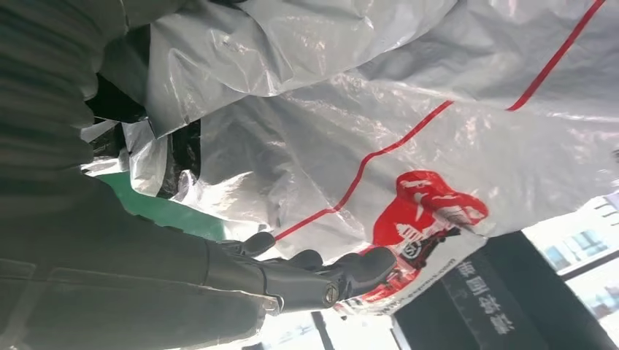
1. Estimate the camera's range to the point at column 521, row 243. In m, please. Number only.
0.273
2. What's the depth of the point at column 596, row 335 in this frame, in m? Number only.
0.233
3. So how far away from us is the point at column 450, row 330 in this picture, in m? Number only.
0.245
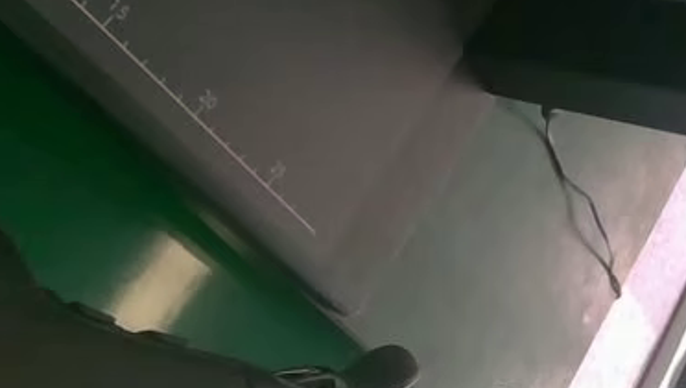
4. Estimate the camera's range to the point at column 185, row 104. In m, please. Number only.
0.333
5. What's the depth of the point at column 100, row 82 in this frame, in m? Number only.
0.316
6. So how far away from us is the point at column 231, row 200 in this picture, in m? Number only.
0.360
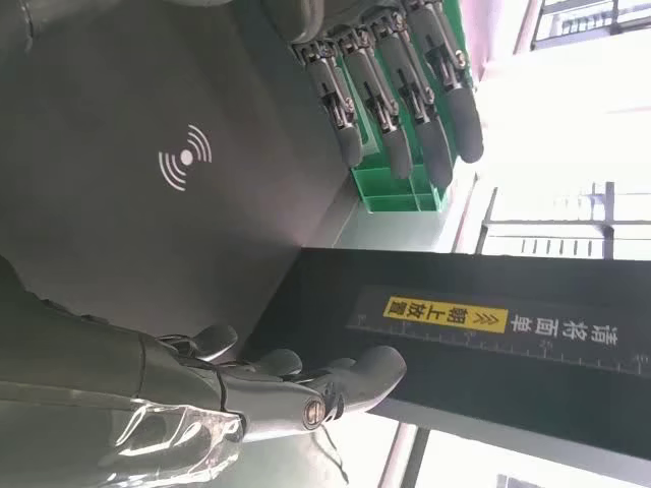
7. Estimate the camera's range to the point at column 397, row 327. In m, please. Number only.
0.347
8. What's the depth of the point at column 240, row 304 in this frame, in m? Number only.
0.388
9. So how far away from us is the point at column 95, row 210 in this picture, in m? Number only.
0.272
